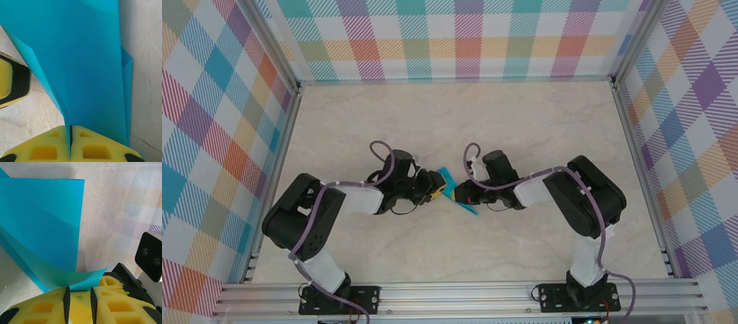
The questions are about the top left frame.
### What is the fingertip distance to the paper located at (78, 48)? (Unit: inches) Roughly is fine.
2 in.

